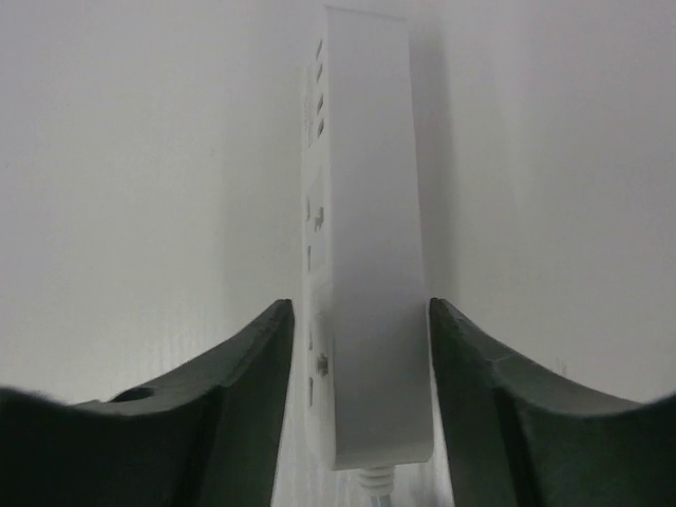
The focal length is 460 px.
sideways alignment to the white power strip near (369, 425): Right 0.3 cm.
